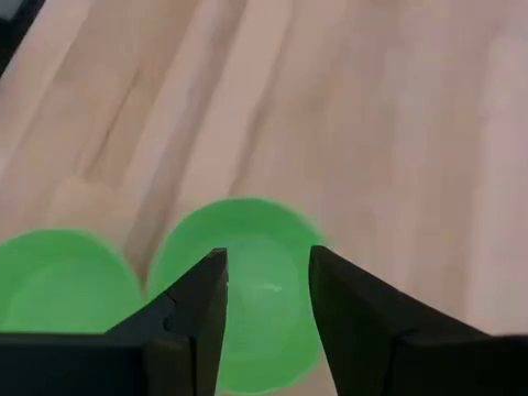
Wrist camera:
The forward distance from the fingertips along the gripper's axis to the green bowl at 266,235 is 14 cm.
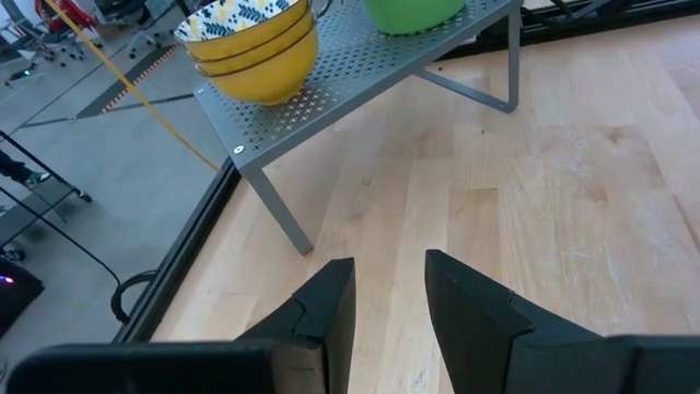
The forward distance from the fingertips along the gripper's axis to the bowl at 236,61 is 20 cm.
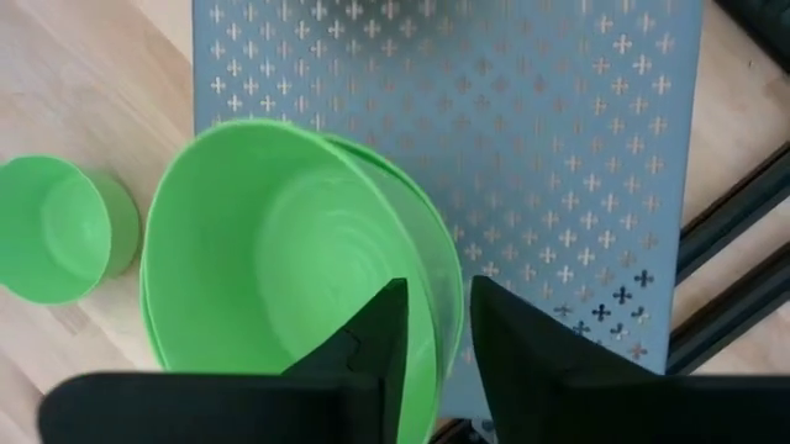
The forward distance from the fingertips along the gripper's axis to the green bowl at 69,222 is 24 cm.
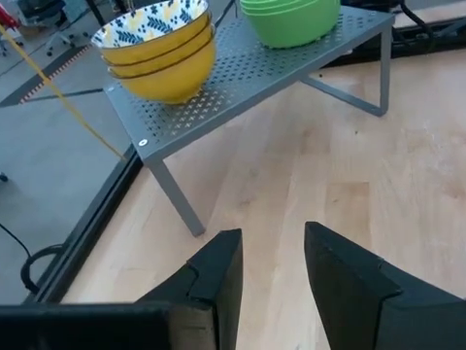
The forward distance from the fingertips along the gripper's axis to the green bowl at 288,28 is 27 cm.
